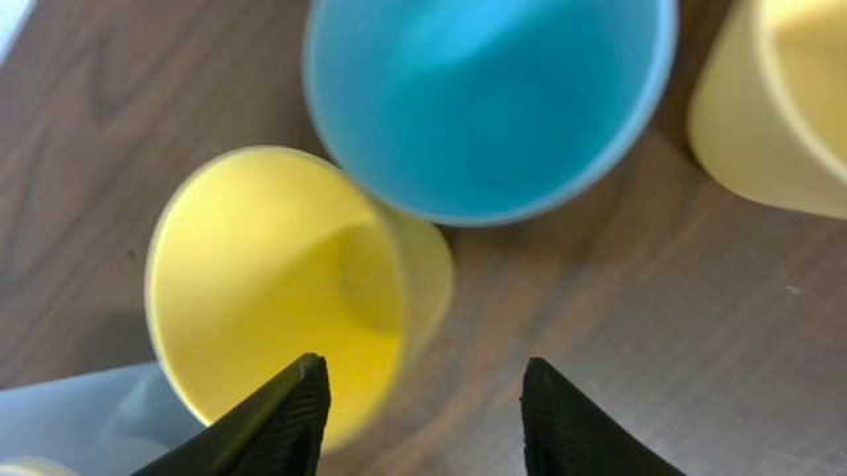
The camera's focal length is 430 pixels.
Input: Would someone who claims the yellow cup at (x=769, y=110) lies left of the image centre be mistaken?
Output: Yes
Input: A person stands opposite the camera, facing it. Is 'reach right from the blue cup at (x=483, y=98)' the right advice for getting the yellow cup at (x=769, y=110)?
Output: No
